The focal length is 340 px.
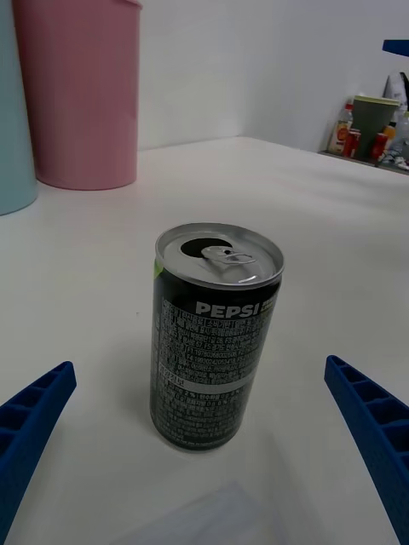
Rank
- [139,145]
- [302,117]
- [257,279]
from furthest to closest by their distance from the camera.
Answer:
[302,117] → [139,145] → [257,279]

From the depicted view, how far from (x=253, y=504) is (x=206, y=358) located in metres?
0.08

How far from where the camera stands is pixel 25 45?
0.38 metres

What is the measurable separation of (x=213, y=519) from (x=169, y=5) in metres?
0.76

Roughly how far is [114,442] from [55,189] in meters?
0.39

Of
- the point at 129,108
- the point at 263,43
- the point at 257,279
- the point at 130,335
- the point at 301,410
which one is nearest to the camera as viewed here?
the point at 257,279

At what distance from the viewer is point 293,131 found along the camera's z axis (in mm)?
1222

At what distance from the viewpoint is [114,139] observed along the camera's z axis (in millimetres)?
452

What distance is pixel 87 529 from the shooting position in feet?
0.45

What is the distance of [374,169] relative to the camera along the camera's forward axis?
795 millimetres

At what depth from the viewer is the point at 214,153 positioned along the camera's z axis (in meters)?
0.75

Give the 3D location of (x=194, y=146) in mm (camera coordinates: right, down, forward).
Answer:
(-20, -300, 785)

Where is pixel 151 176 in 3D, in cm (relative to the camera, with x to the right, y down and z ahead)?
(-8.6, -16.2, 55.4)

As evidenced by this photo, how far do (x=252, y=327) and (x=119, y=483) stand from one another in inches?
3.89

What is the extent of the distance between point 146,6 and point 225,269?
2.137 feet

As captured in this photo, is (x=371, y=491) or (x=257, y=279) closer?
(x=257, y=279)

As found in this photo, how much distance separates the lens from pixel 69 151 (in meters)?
0.44

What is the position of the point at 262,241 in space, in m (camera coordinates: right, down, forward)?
(0.026, -0.015, 0.149)

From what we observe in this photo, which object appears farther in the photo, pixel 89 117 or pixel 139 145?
pixel 139 145

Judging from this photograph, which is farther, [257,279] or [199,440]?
[199,440]

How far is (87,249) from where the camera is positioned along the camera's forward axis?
0.33 m

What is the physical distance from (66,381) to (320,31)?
4.301 feet

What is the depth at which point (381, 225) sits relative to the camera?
0.48 metres
